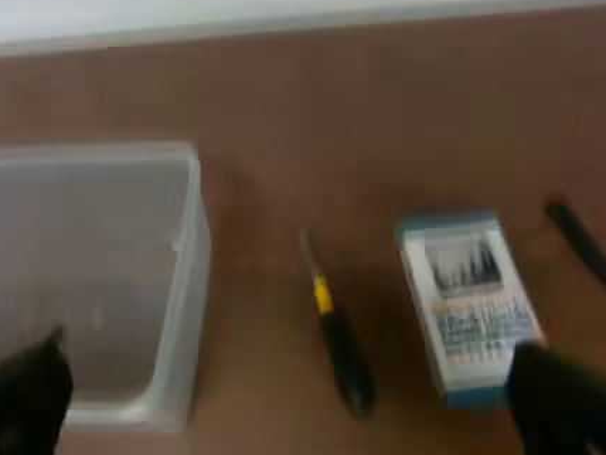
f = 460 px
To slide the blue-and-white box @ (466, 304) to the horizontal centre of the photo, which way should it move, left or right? left
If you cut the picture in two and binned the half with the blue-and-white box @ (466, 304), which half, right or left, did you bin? right
